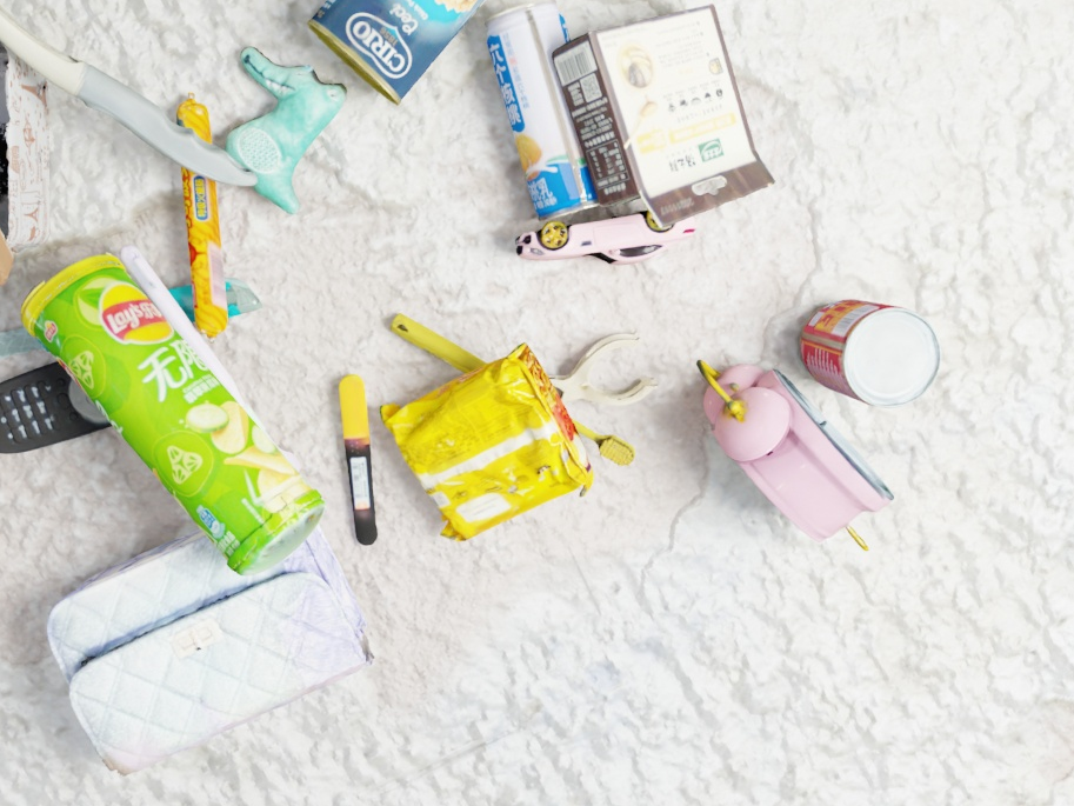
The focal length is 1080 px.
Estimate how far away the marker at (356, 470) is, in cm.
75.6
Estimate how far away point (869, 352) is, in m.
0.698
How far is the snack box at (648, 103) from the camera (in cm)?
69.5
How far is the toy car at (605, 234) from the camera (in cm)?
72.6
